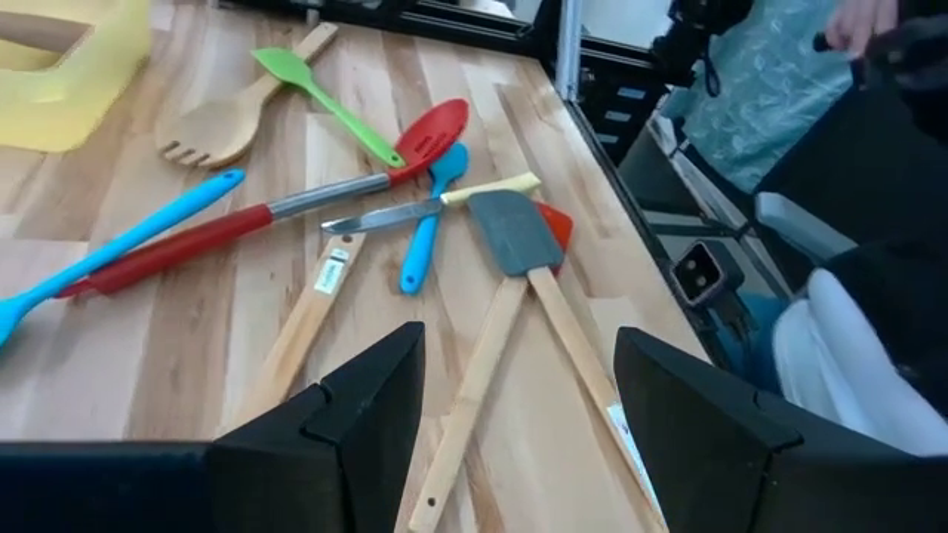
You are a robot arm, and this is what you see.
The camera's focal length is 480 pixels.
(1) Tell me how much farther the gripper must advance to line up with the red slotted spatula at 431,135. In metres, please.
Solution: Counting only the direction the gripper points, the red slotted spatula at 431,135 is ahead of the jaw tips by 0.361 metres.
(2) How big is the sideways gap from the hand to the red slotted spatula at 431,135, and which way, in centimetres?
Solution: Measured left/right from the fingertips, the red slotted spatula at 431,135 sits 5.4 centimetres left.
